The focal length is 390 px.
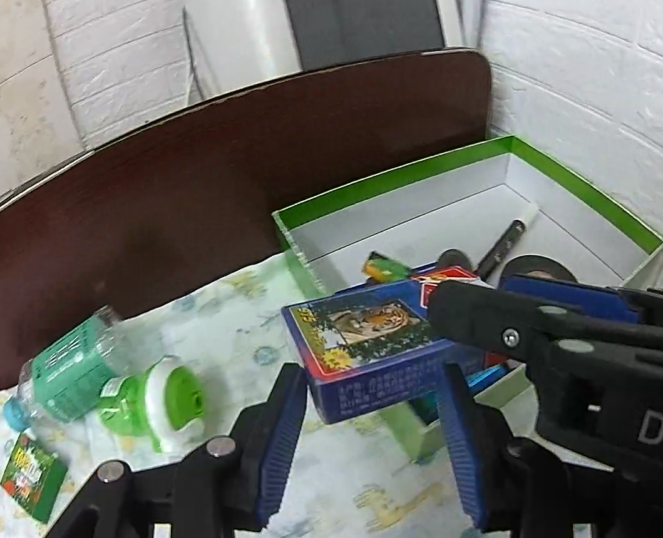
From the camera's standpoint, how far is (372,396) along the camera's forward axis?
111mm

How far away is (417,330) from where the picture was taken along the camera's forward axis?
122 mm

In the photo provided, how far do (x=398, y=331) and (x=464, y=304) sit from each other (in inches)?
1.17

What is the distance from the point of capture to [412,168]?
33.5 centimetres

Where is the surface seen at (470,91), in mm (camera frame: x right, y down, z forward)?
(130, -173, 325)

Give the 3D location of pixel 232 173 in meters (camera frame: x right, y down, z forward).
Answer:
(-0.075, -0.071, 0.275)

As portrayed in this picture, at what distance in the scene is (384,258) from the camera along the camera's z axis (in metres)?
0.240

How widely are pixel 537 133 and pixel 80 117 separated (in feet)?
2.510

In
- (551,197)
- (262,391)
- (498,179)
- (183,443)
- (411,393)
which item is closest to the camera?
(411,393)

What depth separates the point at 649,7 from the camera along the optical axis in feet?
0.528

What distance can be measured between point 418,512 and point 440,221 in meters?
0.271

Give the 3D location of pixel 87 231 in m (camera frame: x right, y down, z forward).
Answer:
(-0.181, -0.028, 0.242)

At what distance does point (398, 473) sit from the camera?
21.4cm

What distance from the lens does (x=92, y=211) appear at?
235 millimetres

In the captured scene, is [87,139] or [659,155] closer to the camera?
[659,155]

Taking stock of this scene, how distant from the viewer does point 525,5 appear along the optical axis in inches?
10.54

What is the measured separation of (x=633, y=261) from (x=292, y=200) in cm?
31.6

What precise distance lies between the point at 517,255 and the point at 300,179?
211 mm

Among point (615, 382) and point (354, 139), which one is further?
point (354, 139)

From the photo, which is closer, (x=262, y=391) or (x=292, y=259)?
(x=262, y=391)

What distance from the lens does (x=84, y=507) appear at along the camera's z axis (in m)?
0.057

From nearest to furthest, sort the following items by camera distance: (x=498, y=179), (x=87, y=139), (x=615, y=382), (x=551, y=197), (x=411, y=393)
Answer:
(x=615, y=382)
(x=411, y=393)
(x=551, y=197)
(x=498, y=179)
(x=87, y=139)

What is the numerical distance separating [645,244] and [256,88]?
346 millimetres
